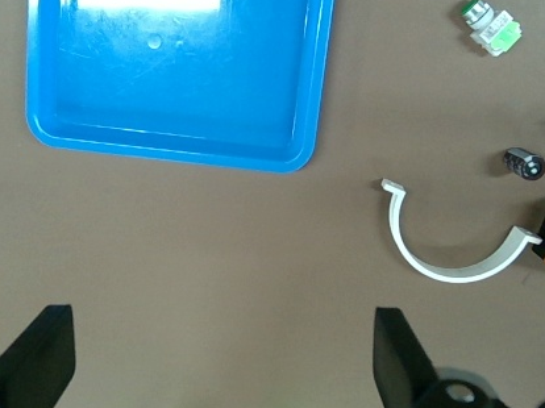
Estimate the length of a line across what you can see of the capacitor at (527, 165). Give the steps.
Real size: about 4.4 cm
Opposite edges: (505, 156), (543, 172)
Size in pixels = sqrt((543 - 505)^2 + (172 - 156)^2) = 41 px
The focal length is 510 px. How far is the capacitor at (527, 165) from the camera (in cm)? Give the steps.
Depth = focal length * real size / size in pixels = 510 * 4.4 / 41 = 54.7 cm
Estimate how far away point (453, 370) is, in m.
0.658
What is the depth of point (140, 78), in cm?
59.8
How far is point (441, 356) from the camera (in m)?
0.655
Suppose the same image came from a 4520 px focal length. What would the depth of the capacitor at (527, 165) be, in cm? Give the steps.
Depth = focal length * real size / size in pixels = 4520 * 4.4 / 41 = 485.1 cm
